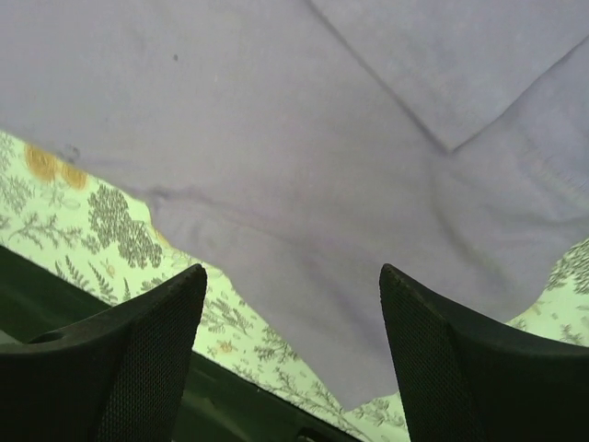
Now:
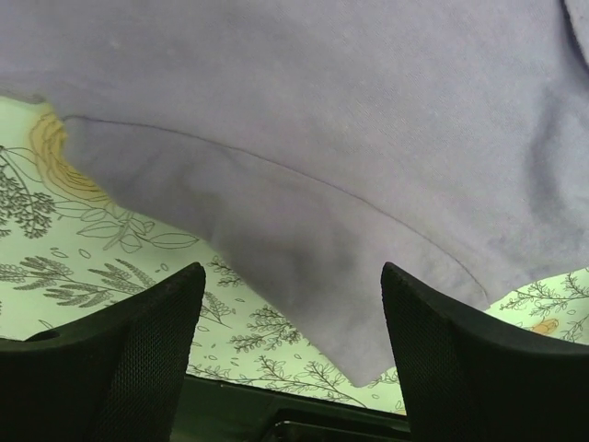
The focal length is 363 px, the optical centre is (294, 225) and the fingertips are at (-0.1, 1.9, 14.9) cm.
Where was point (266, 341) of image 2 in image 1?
[277, 354]
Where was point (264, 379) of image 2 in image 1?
[283, 391]
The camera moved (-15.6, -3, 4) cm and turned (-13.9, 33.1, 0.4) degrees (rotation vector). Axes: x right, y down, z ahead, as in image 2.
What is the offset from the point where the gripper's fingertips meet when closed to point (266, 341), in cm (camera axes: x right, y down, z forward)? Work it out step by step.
In image 1: (277, 354)
Lens distortion: small
With the camera's turn undone = (277, 354) rotated by (13.9, -33.1, -0.4) degrees = (41, 277)
Disparity in x = 41 - 266 = -225 px
Pixels from centre = 41 - 294 = -253 px
Depth = (focal length · move right - pixels from centre · move ahead) / disparity = (363 · (-15.6) - (-253) · 4) / (-225) = (-5662.8 - (-1012)) / (-225) = -4650.8 / (-225) = 20.7 cm
Right of the camera = (x - centre x) · depth / focal length = (266 - 294) · 20.7 / 363 = -1.6 cm
Down from the camera = (y - centre y) · depth / focal length = (341 - 225) · 20.7 / 363 = 6.6 cm
Offset = (right, down, depth) - fingertips = (-1.6, 6.6, 20.7) - (-0.1, 1.9, 14.9) = (-1.5, 4.7, 5.8) cm
Between the fingers? no
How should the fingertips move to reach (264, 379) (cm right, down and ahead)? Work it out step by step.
In image 1: (283, 391)
Lens distortion: small
With the camera's turn undone = (283, 391) rotated by (13.9, -33.1, -0.4) degrees = (54, 314)
Disparity in x = 54 - 264 = -210 px
Pixels from centre = 54 - 294 = -240 px
Depth = (focal length · move right - pixels from centre · move ahead) / disparity = (363 · (-15.6) - (-240) · 4) / (-210) = (-5662.8 - (-960)) / (-210) = -4702.8 / (-210) = 22.4 cm
Right of the camera = (x - centre x) · depth / focal length = (264 - 294) · 22.4 / 363 = -1.9 cm
Down from the camera = (y - centre y) · depth / focal length = (379 - 225) · 22.4 / 363 = 9.5 cm
Offset = (right, down, depth) - fingertips = (-1.9, 9.5, 22.4) - (-0.1, 1.9, 14.9) = (-1.8, 7.6, 7.5) cm
Between the fingers? no
